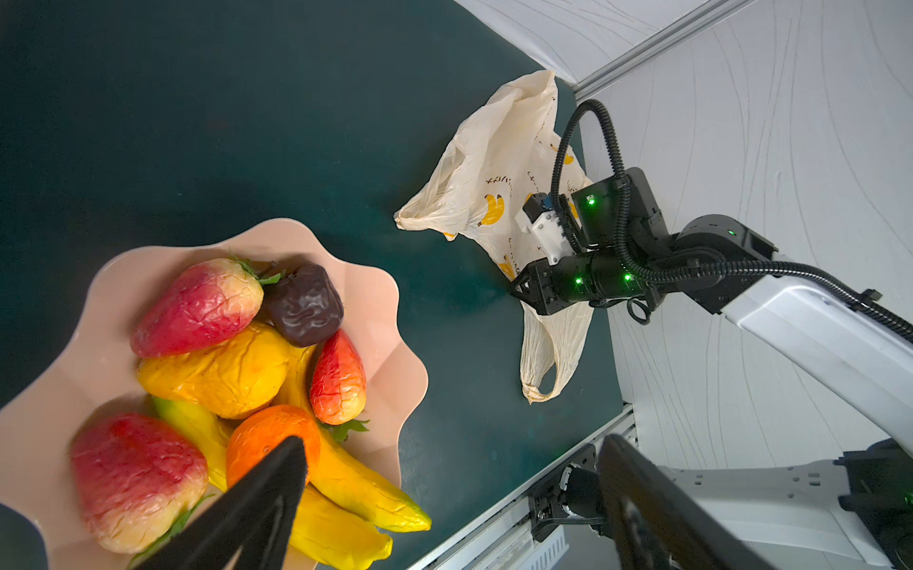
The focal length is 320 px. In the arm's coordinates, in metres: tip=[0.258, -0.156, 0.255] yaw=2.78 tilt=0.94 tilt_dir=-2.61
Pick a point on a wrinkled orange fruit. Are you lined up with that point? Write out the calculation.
Wrinkled orange fruit: pixel (277, 422)
Where the gripper would land if lowered vertically: (280, 399)
Error right in the picture ≈ -0.004 m
Error up in the picture ≈ -0.012 m
Picture right, in the arm's axes = (cos(yaw), sin(yaw)) = (cos(2.78), sin(2.78)) = (-0.935, 0.354)
Picture up, in the arm's axes = (-sin(yaw), cos(yaw)) = (-0.354, -0.935)
Move = error right · picture right + error up · picture up = -0.004 · (-0.935, 0.354) + (-0.012) · (-0.354, -0.935) = (0.008, 0.010) m
New position = tip + move = (0.258, -0.156) + (0.008, 0.010) = (0.266, -0.146) m
Length of the move = √(0.008² + 0.010²) = 0.013 m
Lined up (within 0.02 m)? 0.013 < 0.02, so yes
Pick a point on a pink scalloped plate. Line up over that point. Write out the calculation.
Pink scalloped plate: pixel (87, 386)
Where the gripper would land if lowered vertically: (280, 399)
Error right in the picture ≈ -0.099 m
Error up in the picture ≈ 0.013 m
Picture right, in the arm's axes = (cos(yaw), sin(yaw)) = (cos(2.78), sin(2.78)) = (-0.935, 0.354)
Picture up, in the arm's axes = (-sin(yaw), cos(yaw)) = (-0.354, -0.935)
Move = error right · picture right + error up · picture up = -0.099 · (-0.935, 0.354) + 0.013 · (-0.354, -0.935) = (0.088, -0.047) m
New position = tip + move = (0.258, -0.156) + (0.088, -0.047) = (0.346, -0.203) m
Length of the move = √(0.088² + (-0.047)²) = 0.100 m
Already lined up (within 0.02 m)? 0.100 ≥ 0.02, so no
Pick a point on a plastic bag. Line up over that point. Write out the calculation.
Plastic bag: pixel (464, 198)
Where the gripper would land if lowered vertically: (280, 399)
Error right in the picture ≈ 0.172 m
Error up in the picture ≈ 0.195 m
Picture right, in the arm's axes = (cos(yaw), sin(yaw)) = (cos(2.78), sin(2.78)) = (-0.935, 0.354)
Picture up, in the arm's axes = (-sin(yaw), cos(yaw)) = (-0.354, -0.935)
Move = error right · picture right + error up · picture up = 0.172 · (-0.935, 0.354) + 0.195 · (-0.354, -0.935) = (-0.230, -0.121) m
New position = tip + move = (0.258, -0.156) + (-0.230, -0.121) = (0.028, -0.277) m
Length of the move = √((-0.230)² + (-0.121)²) = 0.260 m
Already lined up (within 0.02 m)? 0.260 ≥ 0.02, so no
